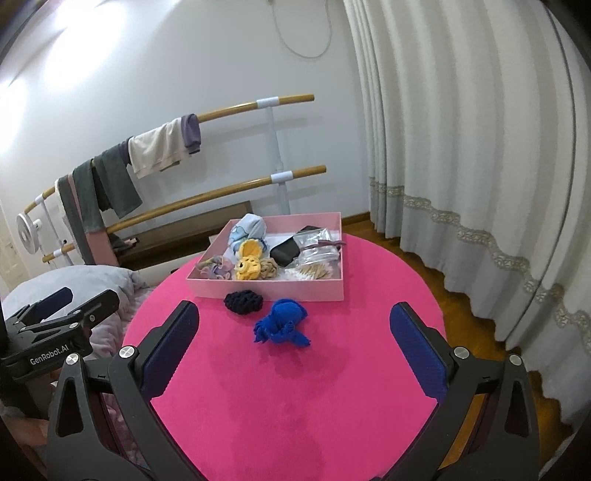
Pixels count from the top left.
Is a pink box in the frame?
Yes

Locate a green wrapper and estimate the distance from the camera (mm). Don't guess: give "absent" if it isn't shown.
absent

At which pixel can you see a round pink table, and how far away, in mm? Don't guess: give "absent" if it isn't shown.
296,407, 215 mm

